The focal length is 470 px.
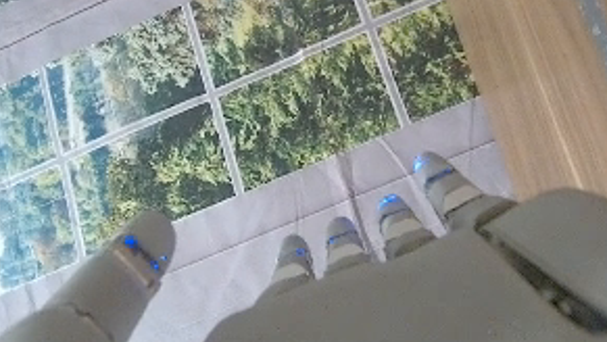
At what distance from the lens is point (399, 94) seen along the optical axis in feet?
1.672

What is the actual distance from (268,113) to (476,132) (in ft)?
0.757

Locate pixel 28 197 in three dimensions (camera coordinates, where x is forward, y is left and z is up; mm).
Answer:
(574, 326, -28)

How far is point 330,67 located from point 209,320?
28.8 centimetres

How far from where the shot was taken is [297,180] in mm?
517

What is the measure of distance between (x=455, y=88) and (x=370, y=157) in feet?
0.381

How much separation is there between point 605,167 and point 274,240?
1.079 ft

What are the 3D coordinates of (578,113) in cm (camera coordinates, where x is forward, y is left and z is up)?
(28.3, -17.3, 3.3)

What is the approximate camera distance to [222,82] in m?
0.550

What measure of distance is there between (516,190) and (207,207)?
33.2 centimetres

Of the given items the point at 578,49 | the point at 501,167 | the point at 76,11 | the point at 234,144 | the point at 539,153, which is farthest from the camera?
the point at 76,11

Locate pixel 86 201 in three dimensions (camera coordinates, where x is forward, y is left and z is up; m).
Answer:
(0.560, 0.251, -0.032)

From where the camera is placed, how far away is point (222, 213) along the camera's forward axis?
527 millimetres

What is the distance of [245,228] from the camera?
52.1cm

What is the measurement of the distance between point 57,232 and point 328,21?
1.268 feet

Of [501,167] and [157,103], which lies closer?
[501,167]

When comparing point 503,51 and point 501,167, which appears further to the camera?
point 501,167

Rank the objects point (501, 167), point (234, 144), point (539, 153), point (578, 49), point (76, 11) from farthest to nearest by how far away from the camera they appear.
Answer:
point (76, 11) > point (234, 144) > point (501, 167) > point (539, 153) > point (578, 49)

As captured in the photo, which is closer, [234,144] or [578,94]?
[578,94]

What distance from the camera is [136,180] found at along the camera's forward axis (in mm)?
552

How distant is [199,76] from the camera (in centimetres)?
55.6

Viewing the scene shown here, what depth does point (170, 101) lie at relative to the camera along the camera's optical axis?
558mm

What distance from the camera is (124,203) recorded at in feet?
1.805
